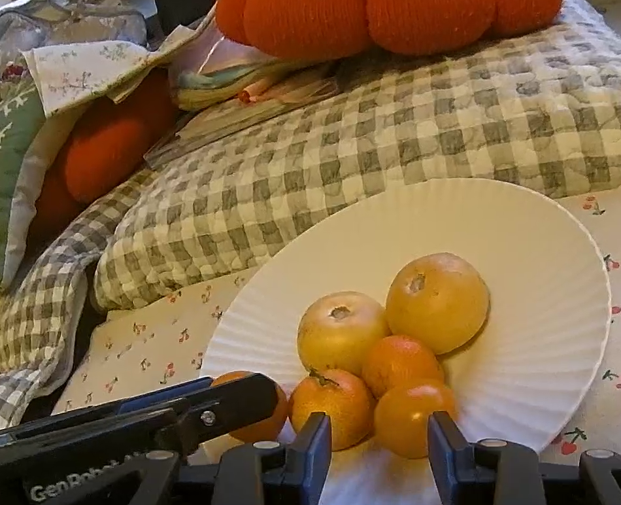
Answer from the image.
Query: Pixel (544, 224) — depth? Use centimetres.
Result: 22.5 centimetres
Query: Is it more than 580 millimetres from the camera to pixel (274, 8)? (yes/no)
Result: No
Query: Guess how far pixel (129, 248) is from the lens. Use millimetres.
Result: 441 millimetres
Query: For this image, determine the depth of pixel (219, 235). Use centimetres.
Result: 40.1 centimetres
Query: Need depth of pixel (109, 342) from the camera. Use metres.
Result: 0.445 metres
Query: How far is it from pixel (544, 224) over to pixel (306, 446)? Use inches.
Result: 7.0 inches
